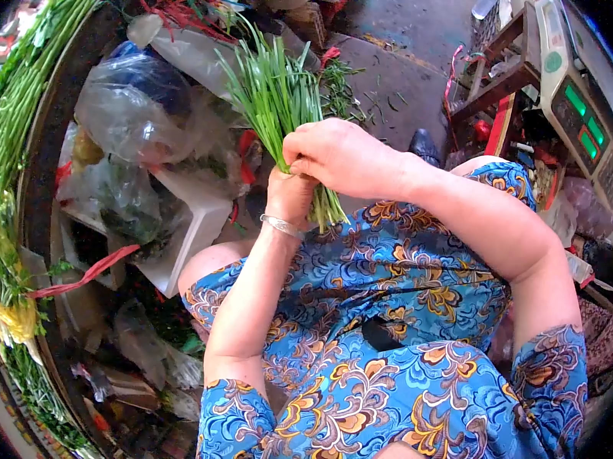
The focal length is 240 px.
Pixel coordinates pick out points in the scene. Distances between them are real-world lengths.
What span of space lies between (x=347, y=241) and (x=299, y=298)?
12.6 cm

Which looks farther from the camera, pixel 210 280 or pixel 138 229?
pixel 138 229

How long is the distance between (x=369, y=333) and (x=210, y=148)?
2.116 ft

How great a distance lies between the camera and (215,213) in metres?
0.687

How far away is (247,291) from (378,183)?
0.196 meters

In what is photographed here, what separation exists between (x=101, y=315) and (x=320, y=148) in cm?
155.5

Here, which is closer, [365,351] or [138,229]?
[365,351]

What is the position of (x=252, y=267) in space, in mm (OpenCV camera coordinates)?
(-65, 46, 278)

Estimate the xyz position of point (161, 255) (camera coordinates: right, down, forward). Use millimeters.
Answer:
(-532, 96, 742)

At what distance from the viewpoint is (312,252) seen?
0.370 metres

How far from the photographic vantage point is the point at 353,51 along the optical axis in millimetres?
599

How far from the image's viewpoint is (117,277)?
0.861m

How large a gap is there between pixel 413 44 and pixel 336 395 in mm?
1124

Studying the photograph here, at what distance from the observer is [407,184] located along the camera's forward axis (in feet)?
0.638

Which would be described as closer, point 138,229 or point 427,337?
point 427,337

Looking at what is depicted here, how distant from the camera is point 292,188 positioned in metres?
0.271

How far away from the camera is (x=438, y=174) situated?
0.188 m

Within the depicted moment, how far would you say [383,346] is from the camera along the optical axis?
11.82 inches

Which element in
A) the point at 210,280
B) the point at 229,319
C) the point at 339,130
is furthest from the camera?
the point at 210,280

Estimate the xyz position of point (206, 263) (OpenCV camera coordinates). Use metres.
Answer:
(-0.160, 0.055, 0.351)

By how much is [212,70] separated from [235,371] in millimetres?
556

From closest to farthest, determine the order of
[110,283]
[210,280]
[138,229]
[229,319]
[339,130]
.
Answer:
[339,130] < [229,319] < [210,280] < [138,229] < [110,283]

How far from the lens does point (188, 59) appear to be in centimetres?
34.4
